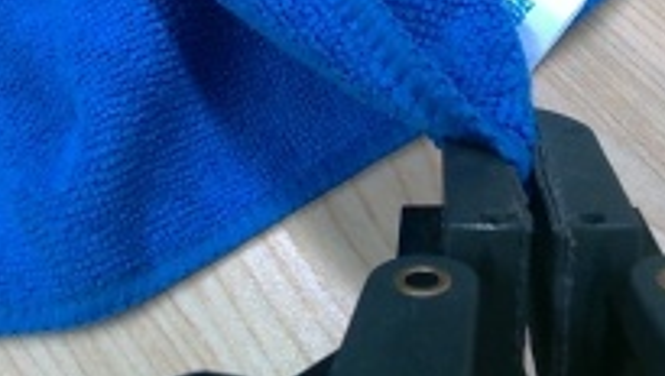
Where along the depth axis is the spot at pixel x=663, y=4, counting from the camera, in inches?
6.0

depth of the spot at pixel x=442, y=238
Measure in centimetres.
7.9

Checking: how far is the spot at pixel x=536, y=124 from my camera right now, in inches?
3.9

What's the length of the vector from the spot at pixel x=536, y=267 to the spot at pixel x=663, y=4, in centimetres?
10.0

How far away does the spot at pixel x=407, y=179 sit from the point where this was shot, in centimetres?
13.9

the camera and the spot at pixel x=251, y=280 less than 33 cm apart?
Yes.

